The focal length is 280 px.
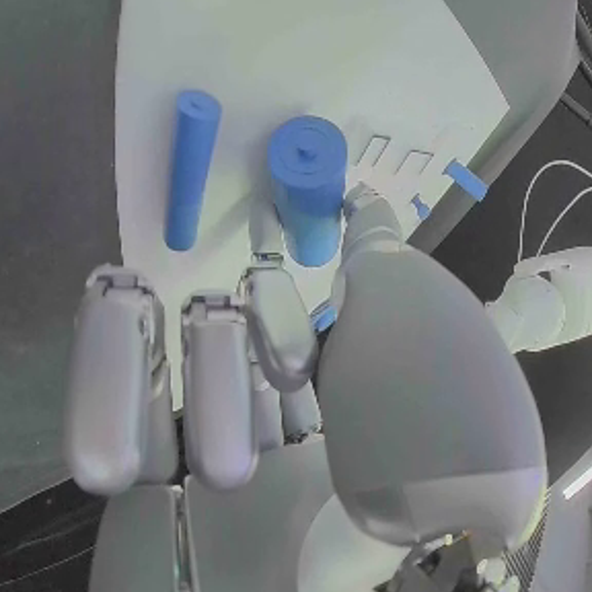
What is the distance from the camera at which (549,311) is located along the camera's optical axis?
270 mm

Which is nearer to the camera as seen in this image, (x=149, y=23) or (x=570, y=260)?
(x=149, y=23)

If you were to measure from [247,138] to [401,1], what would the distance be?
3.20 inches

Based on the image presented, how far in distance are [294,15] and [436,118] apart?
14.7 cm

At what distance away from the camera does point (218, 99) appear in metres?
0.083

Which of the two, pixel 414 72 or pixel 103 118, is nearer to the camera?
pixel 103 118

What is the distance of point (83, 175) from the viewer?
7.5cm

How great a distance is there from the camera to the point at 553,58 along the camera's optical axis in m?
0.213

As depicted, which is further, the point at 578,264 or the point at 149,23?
the point at 578,264

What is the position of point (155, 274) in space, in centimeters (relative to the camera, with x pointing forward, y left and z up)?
(12.7, 6.9, 0.8)

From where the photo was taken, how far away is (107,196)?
87mm

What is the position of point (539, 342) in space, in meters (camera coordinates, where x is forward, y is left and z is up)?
(0.281, -0.325, -0.056)

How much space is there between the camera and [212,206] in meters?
0.118

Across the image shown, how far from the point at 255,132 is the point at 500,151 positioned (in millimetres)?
502

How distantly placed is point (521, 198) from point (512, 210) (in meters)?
0.036

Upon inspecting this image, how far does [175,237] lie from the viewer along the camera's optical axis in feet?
0.325

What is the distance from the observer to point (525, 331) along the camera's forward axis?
0.941ft
